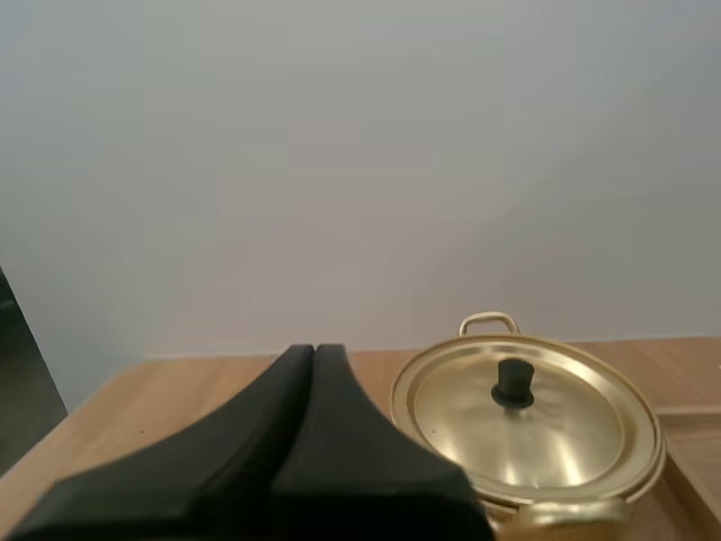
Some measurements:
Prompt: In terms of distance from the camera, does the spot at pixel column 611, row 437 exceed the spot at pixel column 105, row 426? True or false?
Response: false

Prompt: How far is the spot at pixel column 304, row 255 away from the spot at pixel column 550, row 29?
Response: 32.5 centimeters

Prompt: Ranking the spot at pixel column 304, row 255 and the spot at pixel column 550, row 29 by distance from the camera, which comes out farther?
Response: the spot at pixel column 304, row 255

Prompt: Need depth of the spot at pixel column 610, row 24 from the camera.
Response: 38.7 centimeters

